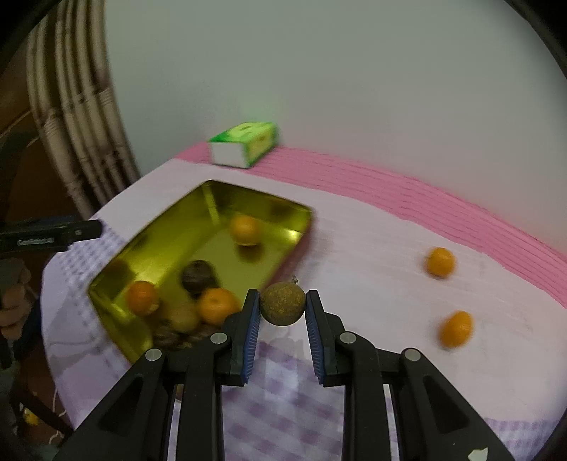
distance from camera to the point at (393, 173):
38.9 cm
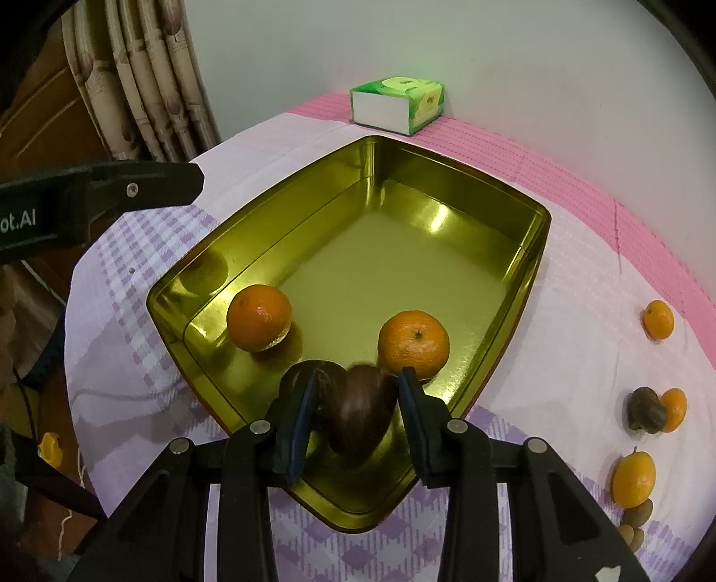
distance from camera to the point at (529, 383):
14.5 cm
